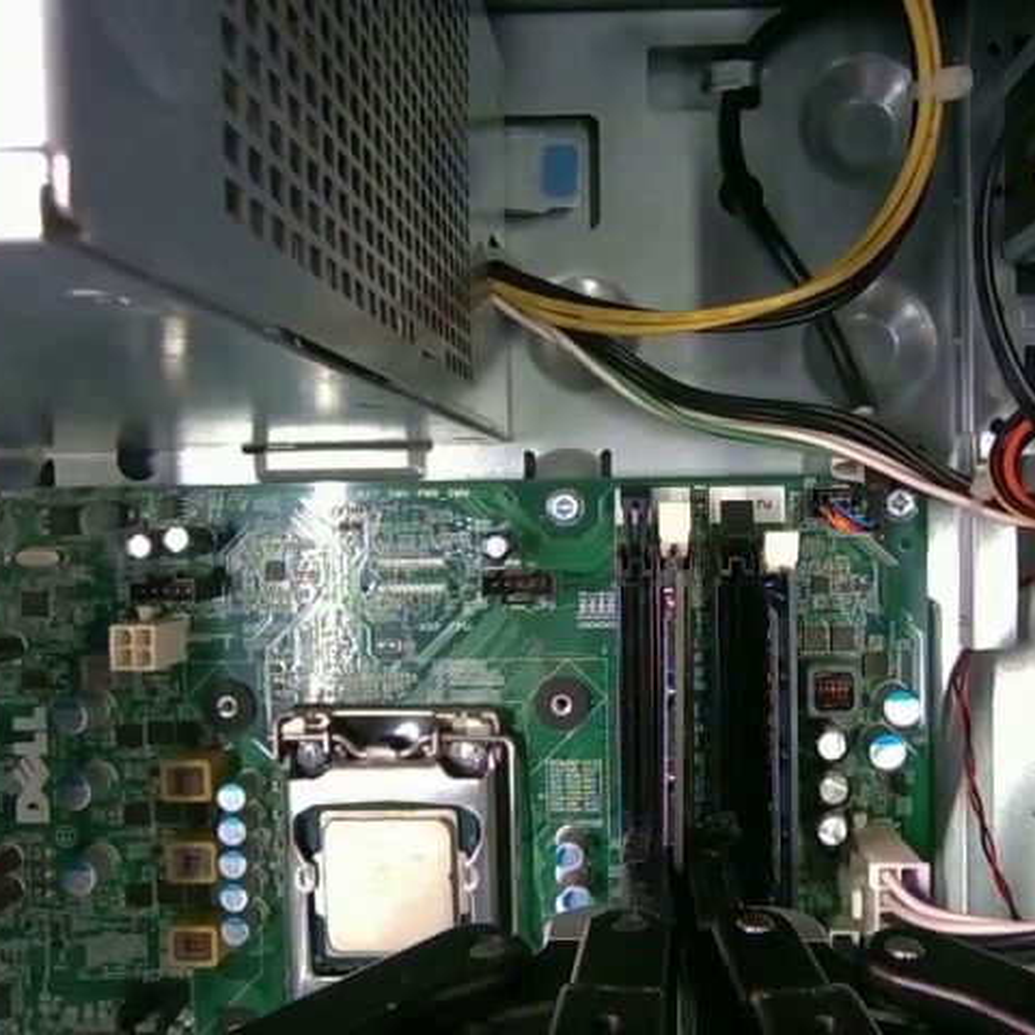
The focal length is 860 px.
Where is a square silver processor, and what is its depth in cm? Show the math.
Pixel: (389, 893)
Opposite edges: (318, 882), (458, 882)
Span in pixels = 458 - 318 = 140 px
Real span ≈ 3.1 cm
Distance from the camera = focal length * real span / span in pixels = 860 * 3.1 / 140 = 19.0 cm
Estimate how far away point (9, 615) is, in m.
0.19
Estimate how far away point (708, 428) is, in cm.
18.1
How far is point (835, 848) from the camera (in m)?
0.18
